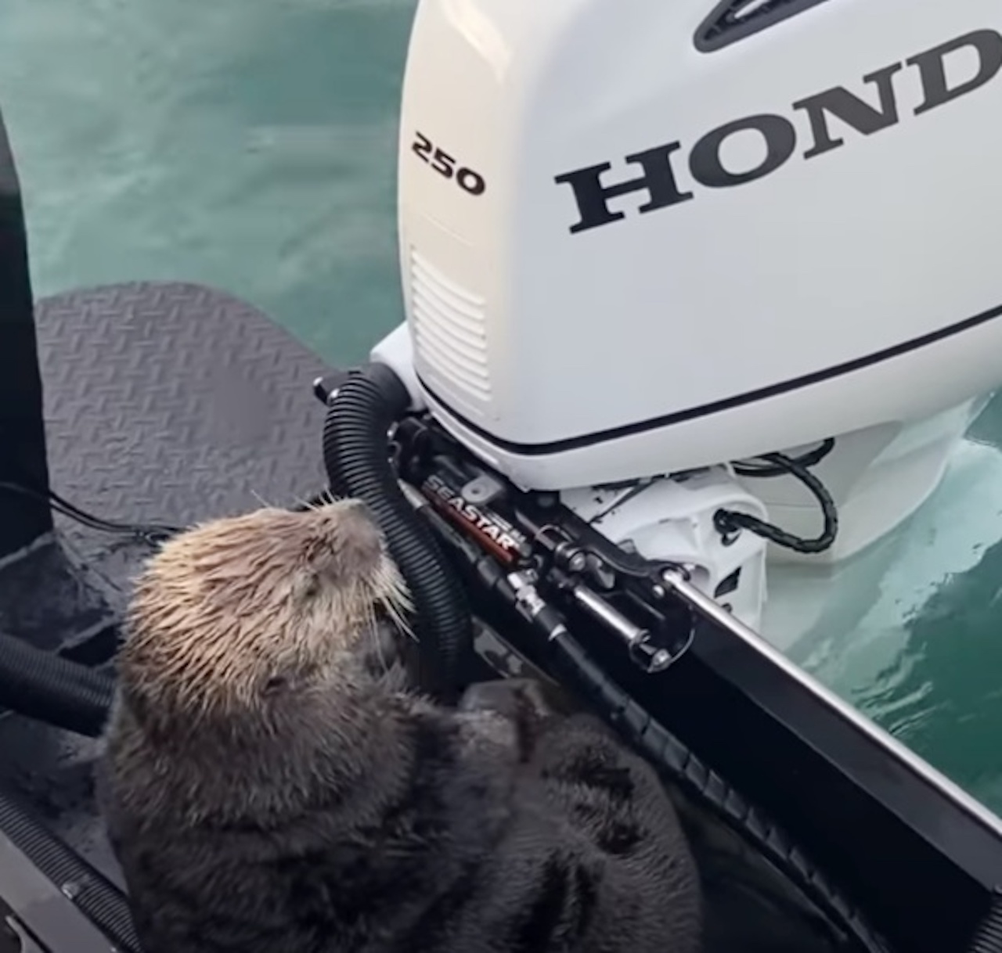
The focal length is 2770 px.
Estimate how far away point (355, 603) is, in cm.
249.2
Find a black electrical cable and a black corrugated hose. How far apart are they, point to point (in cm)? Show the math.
Black electrical cable: at (772, 530), depth ~ 278.9 cm
Black corrugated hose: at (399, 519), depth ~ 283.3 cm
Gap in the image plane ~ 37.7 cm
Depth gap = 283.3 - 278.9 = 4.4 cm
Straight-line distance = sqrt(gap in the image plane**2 + depth gap**2) = sqrt(37.7**2 + 4.4**2) = 38.0 cm
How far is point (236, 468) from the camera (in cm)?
326.7
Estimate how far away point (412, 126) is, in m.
2.72
